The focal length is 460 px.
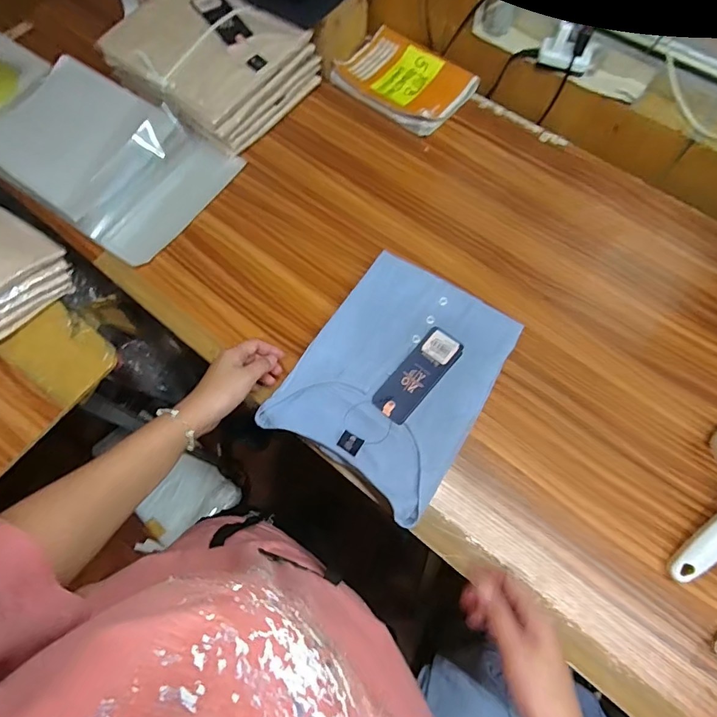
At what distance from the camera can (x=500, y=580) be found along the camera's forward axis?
39.5 centimetres

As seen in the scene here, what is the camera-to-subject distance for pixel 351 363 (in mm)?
541

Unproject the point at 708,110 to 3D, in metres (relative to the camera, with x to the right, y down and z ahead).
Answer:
(0.479, -0.339, 0.626)

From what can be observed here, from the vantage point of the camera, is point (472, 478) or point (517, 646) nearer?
point (517, 646)

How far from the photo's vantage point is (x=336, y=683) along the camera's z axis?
232 millimetres

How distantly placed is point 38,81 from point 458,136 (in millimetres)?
715

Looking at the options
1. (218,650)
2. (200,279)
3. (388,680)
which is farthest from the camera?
(200,279)

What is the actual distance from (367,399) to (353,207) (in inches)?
12.22

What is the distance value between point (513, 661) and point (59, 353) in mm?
614

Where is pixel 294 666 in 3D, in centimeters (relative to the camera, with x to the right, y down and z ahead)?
(-3.0, 14.5, 21.4)

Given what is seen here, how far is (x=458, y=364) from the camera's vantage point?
539 millimetres

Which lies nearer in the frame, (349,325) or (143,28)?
(349,325)

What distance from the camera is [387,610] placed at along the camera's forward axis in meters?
1.260

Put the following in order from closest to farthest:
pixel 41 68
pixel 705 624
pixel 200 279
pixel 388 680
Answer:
1. pixel 388 680
2. pixel 705 624
3. pixel 200 279
4. pixel 41 68

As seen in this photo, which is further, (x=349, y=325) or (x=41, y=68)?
(x=41, y=68)

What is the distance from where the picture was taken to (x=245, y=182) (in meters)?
0.687

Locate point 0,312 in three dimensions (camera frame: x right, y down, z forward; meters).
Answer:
(-0.439, -0.056, 0.558)

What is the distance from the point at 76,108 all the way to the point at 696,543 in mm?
977

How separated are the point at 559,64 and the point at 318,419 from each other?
616mm

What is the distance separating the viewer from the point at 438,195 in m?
0.693

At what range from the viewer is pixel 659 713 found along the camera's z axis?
44.0cm

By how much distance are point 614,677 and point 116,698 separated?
48.5 centimetres

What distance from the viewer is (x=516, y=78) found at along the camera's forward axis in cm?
71.3
